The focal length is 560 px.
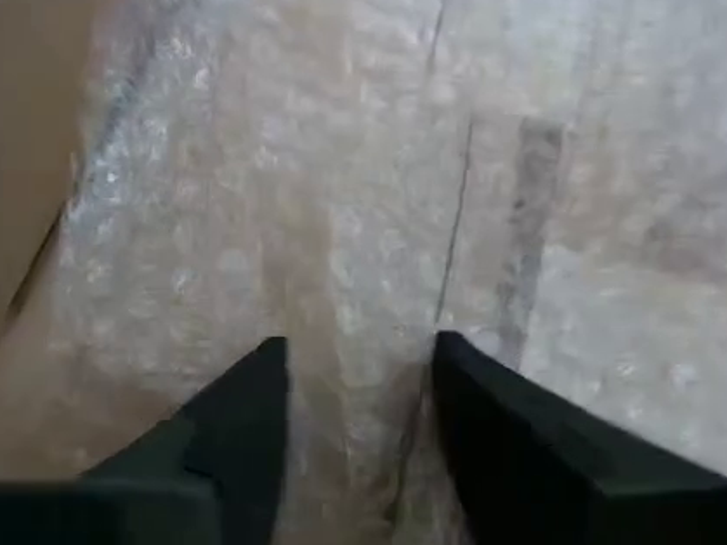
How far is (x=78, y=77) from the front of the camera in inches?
4.64

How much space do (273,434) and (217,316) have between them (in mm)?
30

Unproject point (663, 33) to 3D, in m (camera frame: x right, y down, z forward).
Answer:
(0.065, -0.052, 0.128)

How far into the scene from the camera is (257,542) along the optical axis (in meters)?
0.078

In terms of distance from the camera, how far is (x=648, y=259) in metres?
0.112

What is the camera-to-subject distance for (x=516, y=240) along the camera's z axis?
0.112m

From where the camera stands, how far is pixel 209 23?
124 millimetres

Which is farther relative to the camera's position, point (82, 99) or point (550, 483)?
point (82, 99)

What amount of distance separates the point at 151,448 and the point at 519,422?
0.148 ft

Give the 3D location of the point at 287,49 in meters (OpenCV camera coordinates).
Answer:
(-0.017, -0.049, 0.122)

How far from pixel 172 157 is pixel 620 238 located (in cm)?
9.1

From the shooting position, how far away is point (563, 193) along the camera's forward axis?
0.378ft

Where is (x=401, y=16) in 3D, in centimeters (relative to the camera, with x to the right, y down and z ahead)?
(0.8, -5.7, 12.6)

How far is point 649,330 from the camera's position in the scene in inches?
4.26

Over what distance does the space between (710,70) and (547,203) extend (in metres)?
0.049

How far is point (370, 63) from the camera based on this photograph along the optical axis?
122 mm

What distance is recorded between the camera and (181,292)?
0.349 feet

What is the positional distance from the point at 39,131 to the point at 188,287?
50 mm

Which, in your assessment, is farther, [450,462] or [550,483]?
[450,462]
